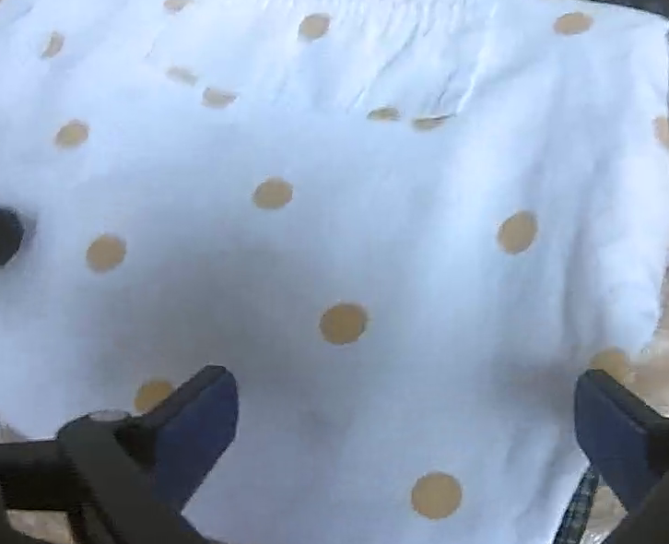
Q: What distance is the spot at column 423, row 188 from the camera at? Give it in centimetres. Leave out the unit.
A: 20.4
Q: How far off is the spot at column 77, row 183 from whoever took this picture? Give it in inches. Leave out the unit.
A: 8.7
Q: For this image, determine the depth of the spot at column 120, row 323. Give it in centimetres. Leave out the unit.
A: 19.9
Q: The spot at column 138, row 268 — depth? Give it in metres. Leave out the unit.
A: 0.206
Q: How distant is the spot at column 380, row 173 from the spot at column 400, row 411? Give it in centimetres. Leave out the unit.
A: 7.6
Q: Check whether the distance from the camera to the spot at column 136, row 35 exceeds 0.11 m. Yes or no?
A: yes
